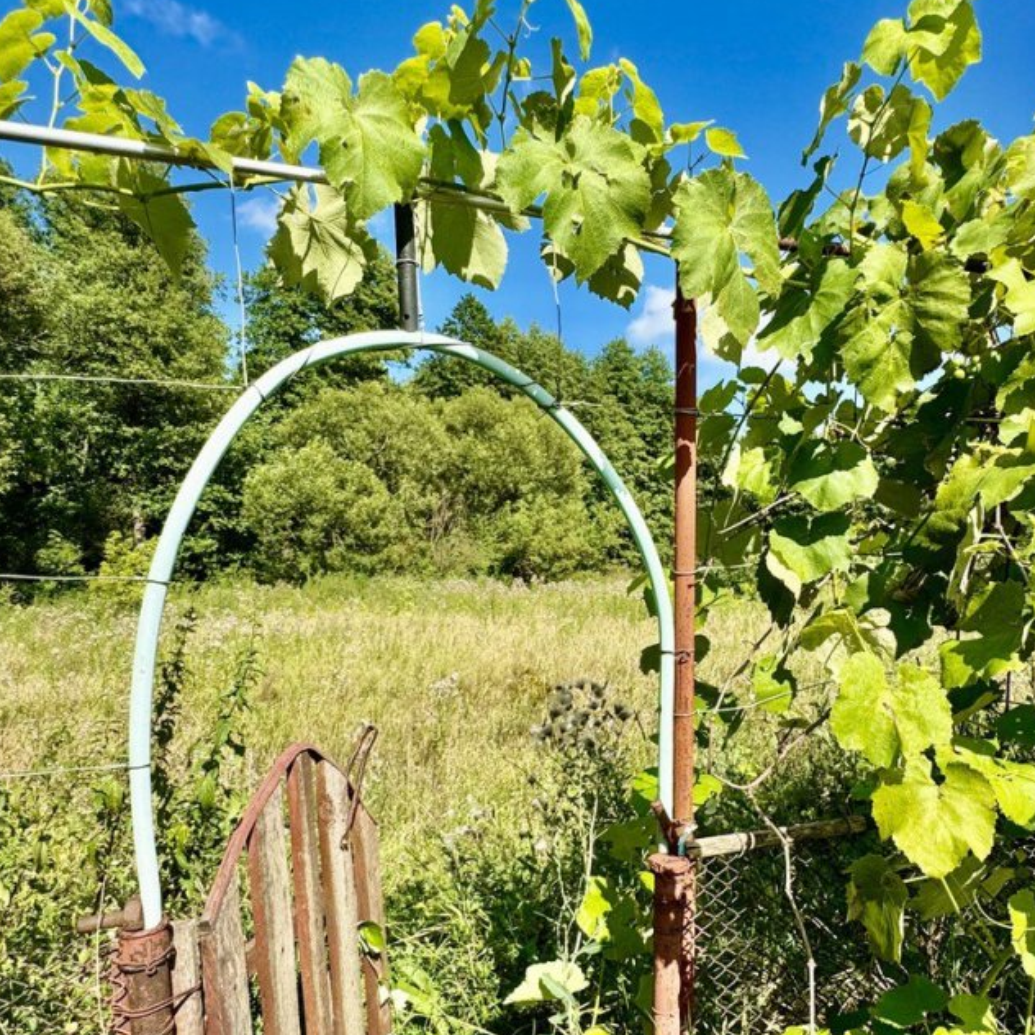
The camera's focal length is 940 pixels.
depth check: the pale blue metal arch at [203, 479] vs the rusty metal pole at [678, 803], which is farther The rusty metal pole is further away.
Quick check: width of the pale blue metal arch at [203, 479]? I'd say 3.2 feet.
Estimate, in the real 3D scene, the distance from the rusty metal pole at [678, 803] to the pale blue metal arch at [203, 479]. About 3.7 feet.
